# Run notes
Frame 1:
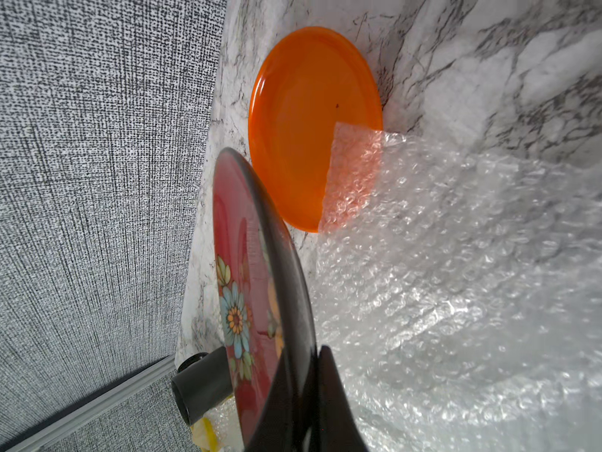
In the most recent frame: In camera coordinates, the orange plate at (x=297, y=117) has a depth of 8.7 inches.
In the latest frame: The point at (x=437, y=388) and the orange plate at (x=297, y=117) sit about 9.2 inches from each other.
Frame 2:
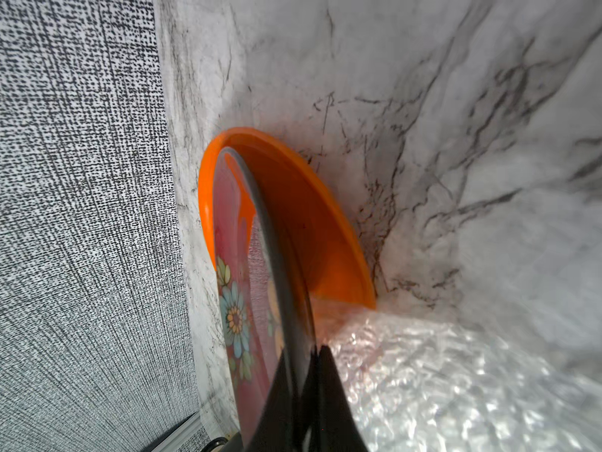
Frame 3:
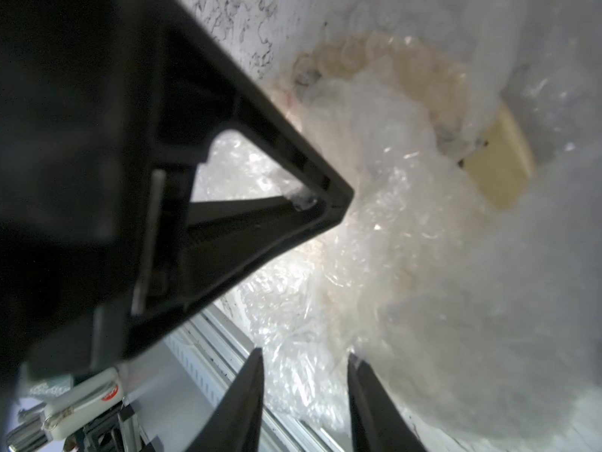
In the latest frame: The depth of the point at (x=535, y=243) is 3.6 inches.
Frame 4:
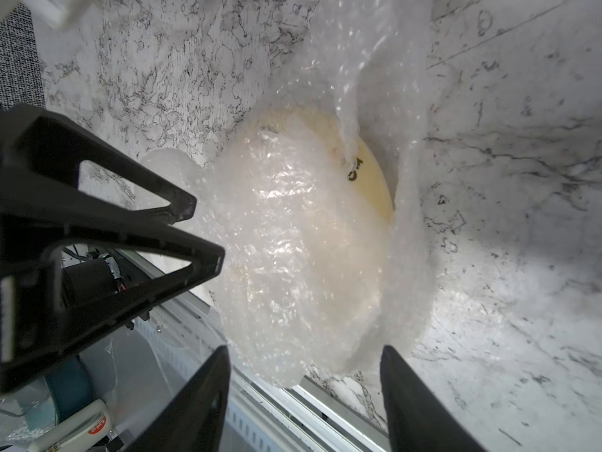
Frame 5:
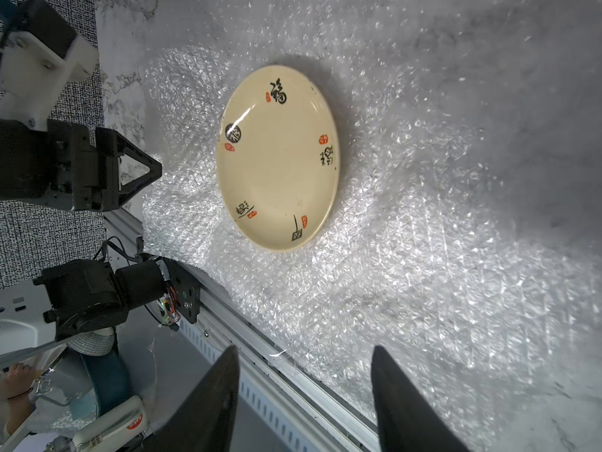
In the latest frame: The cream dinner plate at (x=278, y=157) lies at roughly 9.6 inches from the camera.
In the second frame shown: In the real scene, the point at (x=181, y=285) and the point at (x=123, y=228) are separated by 6.0 inches, point to point.
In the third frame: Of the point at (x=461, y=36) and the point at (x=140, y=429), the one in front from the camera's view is the point at (x=461, y=36).
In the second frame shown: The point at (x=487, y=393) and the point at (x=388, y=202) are 2.9 inches apart.
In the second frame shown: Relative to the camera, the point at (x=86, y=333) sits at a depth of 15.0 inches.
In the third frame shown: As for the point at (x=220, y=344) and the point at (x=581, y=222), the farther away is the point at (x=220, y=344).
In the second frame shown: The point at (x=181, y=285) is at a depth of 17.2 inches.
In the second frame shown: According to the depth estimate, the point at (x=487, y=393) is 3.7 inches from the camera.
